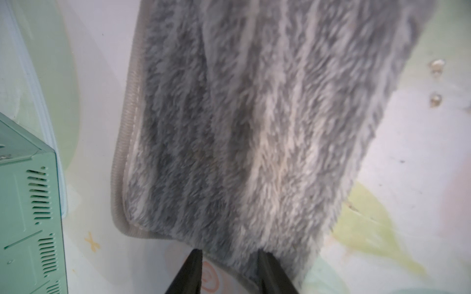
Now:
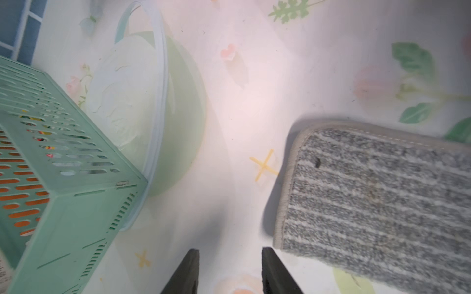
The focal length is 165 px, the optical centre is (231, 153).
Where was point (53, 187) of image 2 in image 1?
out of view
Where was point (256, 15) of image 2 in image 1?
out of view
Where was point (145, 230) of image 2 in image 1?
[80, 211]
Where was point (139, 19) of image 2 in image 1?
out of view
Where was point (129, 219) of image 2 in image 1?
[62, 204]
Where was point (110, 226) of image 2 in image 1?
[34, 216]
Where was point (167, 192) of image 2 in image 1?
[75, 157]
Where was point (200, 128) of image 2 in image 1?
[63, 46]
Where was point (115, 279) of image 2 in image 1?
[83, 268]
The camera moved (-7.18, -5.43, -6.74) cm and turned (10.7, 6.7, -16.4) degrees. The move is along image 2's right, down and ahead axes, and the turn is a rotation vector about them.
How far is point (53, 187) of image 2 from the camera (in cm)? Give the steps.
Match in image 1: out of view, so can't triangulate
Estimated depth: about 12.5 cm
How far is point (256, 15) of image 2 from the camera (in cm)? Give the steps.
Match in image 1: out of view, so can't triangulate
Estimated depth: about 16.4 cm
